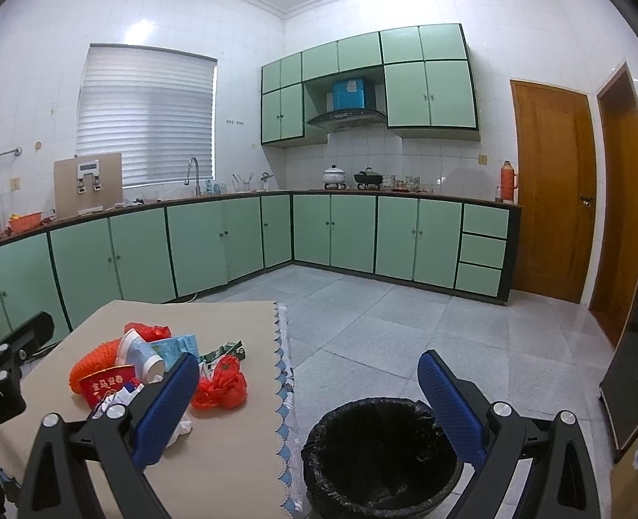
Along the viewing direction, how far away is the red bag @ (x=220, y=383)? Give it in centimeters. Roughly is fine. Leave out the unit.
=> 33
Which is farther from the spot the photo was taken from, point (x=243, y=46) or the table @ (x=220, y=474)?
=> point (x=243, y=46)
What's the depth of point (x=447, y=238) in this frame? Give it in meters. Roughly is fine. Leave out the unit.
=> 1.98
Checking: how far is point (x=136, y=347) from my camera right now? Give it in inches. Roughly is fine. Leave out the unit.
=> 13
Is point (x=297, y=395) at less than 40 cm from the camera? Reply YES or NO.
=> NO
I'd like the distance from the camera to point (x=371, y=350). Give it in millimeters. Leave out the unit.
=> 1338
